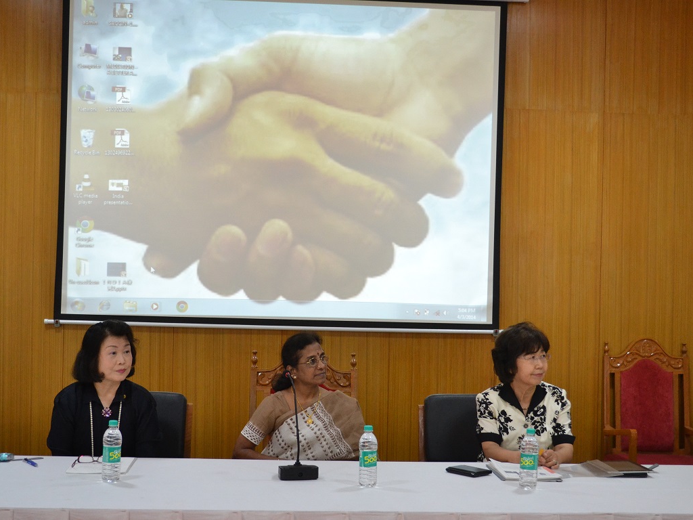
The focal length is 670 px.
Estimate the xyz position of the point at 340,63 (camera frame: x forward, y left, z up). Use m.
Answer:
(4.07, 0.03, 1.18)

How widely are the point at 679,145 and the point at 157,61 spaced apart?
3296mm

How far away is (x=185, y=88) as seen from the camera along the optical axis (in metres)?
4.01

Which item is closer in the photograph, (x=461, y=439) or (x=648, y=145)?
(x=461, y=439)

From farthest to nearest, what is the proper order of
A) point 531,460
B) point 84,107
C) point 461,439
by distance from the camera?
point 84,107
point 461,439
point 531,460

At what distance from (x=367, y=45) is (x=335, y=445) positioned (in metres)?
2.41

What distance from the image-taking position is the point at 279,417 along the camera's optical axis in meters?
2.93

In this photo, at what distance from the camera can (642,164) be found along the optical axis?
4285mm

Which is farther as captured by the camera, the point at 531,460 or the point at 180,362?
the point at 180,362

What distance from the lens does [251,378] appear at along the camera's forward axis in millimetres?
3356

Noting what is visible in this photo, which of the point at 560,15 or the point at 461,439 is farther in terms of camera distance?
the point at 560,15

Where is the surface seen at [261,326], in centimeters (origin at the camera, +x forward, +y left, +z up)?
(401, 51, -39)

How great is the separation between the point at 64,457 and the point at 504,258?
276 cm

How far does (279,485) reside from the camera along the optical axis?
2.20m

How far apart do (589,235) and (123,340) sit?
292 cm

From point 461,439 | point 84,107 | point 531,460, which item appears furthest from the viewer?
point 84,107

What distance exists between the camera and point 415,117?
13.5 ft

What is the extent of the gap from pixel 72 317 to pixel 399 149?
219cm

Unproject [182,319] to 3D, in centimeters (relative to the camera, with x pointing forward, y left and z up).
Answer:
(399, 97, -35)

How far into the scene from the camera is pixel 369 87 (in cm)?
408

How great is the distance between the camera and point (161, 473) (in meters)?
2.30

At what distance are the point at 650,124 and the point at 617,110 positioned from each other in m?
0.23

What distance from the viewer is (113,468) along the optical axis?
7.21 feet
